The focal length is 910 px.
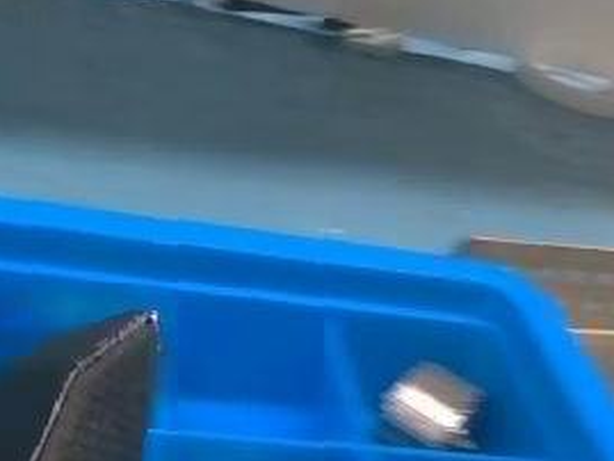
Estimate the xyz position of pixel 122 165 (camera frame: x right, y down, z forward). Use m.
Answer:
(-0.086, -0.030, 0.413)

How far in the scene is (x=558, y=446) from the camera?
0.231 m

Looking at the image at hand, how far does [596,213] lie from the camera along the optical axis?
490 millimetres

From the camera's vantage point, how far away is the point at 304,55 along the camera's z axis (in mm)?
611

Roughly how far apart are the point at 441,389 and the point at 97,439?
18.4 cm

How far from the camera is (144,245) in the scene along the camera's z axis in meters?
0.254

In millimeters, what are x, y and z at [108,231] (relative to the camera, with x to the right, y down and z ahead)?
(-57, 1, 253)

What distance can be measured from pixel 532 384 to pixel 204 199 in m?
0.196

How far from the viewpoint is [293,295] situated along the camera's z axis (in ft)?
0.870

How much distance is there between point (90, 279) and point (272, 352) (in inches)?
2.24

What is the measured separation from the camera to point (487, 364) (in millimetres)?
269

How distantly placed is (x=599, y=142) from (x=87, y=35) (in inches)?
13.44

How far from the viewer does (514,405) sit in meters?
0.253

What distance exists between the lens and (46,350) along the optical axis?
8.7 centimetres

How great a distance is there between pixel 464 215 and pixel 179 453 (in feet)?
0.872

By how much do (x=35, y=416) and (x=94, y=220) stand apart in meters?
0.186

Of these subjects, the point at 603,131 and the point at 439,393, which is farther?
the point at 603,131

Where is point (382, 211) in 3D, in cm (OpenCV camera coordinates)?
(3.6, -0.9, 43.2)

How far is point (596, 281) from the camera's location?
36.9 cm
